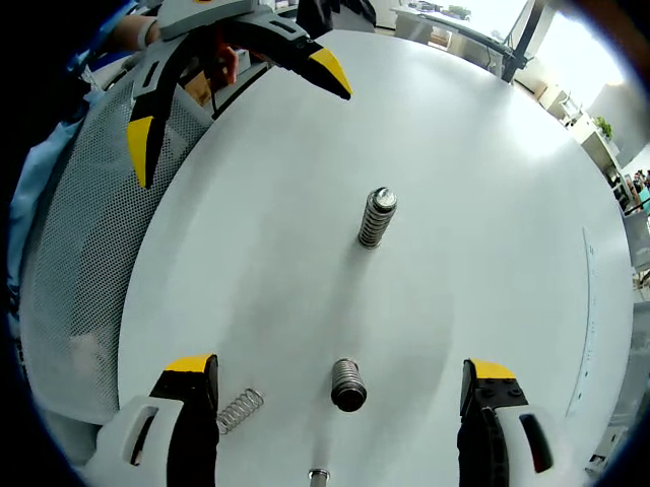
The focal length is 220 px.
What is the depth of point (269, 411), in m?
0.124
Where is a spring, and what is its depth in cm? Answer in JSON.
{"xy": [382, 200], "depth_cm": 10.2}
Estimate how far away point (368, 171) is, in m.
0.175
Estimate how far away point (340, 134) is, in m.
0.188
